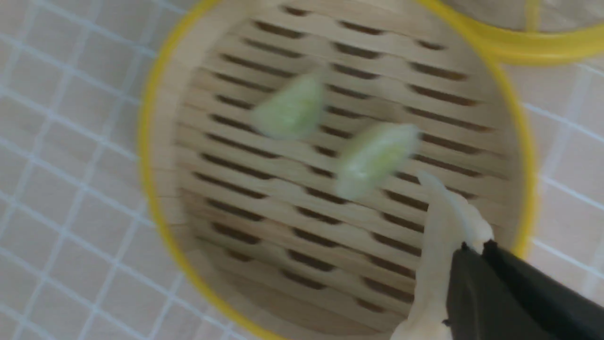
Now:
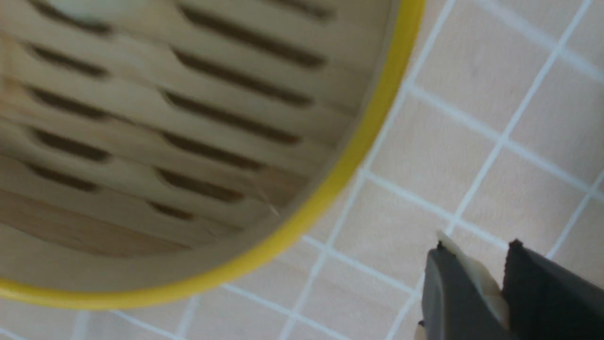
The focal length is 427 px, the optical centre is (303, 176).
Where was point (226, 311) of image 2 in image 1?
out of view
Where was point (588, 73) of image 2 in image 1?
out of view
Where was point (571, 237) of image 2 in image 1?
out of view
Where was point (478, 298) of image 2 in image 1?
on the gripper
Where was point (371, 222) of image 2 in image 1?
hidden
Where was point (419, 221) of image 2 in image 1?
hidden
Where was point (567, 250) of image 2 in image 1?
out of view
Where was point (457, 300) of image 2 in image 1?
on the gripper
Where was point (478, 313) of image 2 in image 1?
on the gripper
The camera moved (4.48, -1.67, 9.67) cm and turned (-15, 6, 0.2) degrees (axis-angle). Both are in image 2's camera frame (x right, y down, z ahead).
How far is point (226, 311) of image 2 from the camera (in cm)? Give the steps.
Match in image 1: out of view, so can't triangulate
Estimated depth ~ 22.7 cm
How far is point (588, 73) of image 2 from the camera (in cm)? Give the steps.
Match in image 1: out of view, so can't triangulate
Estimated depth ~ 18.7 cm
